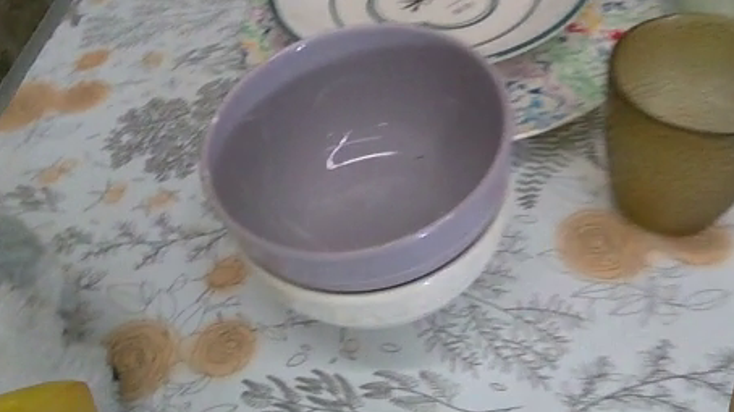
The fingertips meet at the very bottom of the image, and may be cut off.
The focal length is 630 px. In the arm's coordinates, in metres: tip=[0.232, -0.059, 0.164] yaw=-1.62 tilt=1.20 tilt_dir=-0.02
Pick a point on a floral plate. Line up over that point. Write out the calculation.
Floral plate: pixel (555, 81)
Where the gripper would land: below the image
Offset right in the image ≈ 0.073 m
Offset up in the image ≈ 0.231 m
Image right, in the arm's axes = (cos(yaw), sin(yaw)) = (cos(-1.62), sin(-1.62)) = (-0.049, -0.999)
Image up, in the arm's axes = (-sin(yaw), cos(yaw)) = (0.999, -0.049)
Move = offset right · image right + offset up · image up = 0.073 · (-0.049, -0.999) + 0.231 · (0.999, -0.049) = (0.227, -0.084) m
Target = tip + move = (0.232, -0.059) + (0.227, -0.084) = (0.459, -0.143) m
Length of the move = √(0.227² + (-0.084)²) = 0.242 m
Lined up already (within 0.02 m)? 0.242 ≥ 0.02, so no
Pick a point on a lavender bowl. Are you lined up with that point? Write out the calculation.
Lavender bowl: pixel (356, 154)
Where the gripper would land: below the image
Offset right in the image ≈ -0.029 m
Offset up in the image ≈ 0.159 m
Image right, in the arm's axes = (cos(yaw), sin(yaw)) = (cos(-1.62), sin(-1.62)) = (-0.049, -0.999)
Image up, in the arm's axes = (-sin(yaw), cos(yaw)) = (0.999, -0.049)
Move = offset right · image right + offset up · image up = -0.029 · (-0.049, -0.999) + 0.159 · (0.999, -0.049) = (0.160, 0.021) m
Target = tip + move = (0.232, -0.059) + (0.160, 0.021) = (0.392, -0.038) m
Length of the move = √(0.160² + 0.021²) = 0.161 m
Lined up (within 0.02 m)? 0.161 ≥ 0.02, so no
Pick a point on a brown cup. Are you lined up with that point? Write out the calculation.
Brown cup: pixel (708, 92)
Where the gripper would land: below the image
Offset right in the image ≈ 0.124 m
Offset up in the image ≈ 0.169 m
Image right, in the arm's axes = (cos(yaw), sin(yaw)) = (cos(-1.62), sin(-1.62)) = (-0.049, -0.999)
Image up, in the arm's axes = (-sin(yaw), cos(yaw)) = (0.999, -0.049)
Move = offset right · image right + offset up · image up = 0.124 · (-0.049, -0.999) + 0.169 · (0.999, -0.049) = (0.163, -0.132) m
Target = tip + move = (0.232, -0.059) + (0.163, -0.132) = (0.395, -0.191) m
Length of the move = √(0.163² + (-0.132)²) = 0.210 m
Lined up (within 0.02 m)? 0.210 ≥ 0.02, so no
